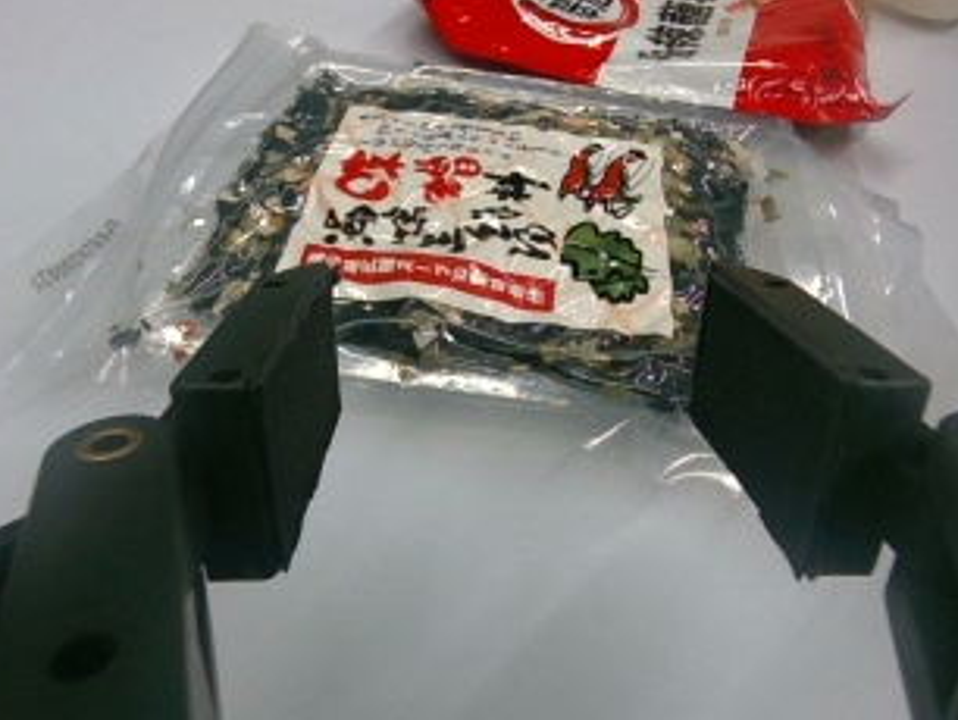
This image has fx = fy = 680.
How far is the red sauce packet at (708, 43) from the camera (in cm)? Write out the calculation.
Physical size: about 18.5 cm
Edge pixels: (433, 22), (864, 55)
Apparent size = sqrt((864 - 433)^2 + (55 - 22)^2) = 432 px
Distance from the camera = focal length * physical size / apparent size = 680 * 18.5 / 432 = 29.1 cm
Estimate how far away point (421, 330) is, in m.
0.19
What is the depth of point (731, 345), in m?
0.10
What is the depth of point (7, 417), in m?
0.18
